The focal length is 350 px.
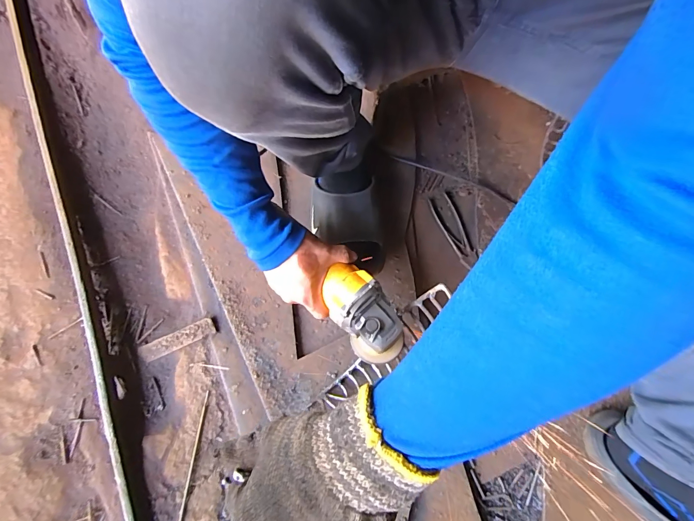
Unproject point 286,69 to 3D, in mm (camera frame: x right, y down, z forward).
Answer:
(-34, -106, 196)

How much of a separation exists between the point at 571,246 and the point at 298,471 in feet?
0.690

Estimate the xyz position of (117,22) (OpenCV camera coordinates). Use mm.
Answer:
(-184, -191, 283)

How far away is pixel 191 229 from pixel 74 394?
297mm

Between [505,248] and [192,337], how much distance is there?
0.488 m

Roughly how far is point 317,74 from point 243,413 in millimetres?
470

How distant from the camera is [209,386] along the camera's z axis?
0.526 meters

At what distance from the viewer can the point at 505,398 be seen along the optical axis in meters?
0.172

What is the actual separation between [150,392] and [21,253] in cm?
32.9

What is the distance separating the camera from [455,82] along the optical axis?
708mm

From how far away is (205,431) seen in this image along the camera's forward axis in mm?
508

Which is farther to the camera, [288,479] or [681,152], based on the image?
[288,479]

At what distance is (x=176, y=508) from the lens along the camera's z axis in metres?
0.478

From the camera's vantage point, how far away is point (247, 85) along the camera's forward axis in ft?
0.636

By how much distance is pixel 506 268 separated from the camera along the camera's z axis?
17.6cm

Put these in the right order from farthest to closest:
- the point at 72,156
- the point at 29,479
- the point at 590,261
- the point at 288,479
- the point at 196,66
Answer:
the point at 72,156 > the point at 29,479 > the point at 288,479 > the point at 196,66 > the point at 590,261

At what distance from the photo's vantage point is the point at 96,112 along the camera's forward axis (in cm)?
65.4

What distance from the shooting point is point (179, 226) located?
58.5cm

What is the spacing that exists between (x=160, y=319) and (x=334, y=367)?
0.292 m

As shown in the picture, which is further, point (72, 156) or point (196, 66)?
point (72, 156)

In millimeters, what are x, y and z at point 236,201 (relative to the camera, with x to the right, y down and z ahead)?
(-120, -63, 379)

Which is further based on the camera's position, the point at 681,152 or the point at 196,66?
the point at 196,66

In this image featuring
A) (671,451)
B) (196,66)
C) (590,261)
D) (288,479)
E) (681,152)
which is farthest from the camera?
(671,451)
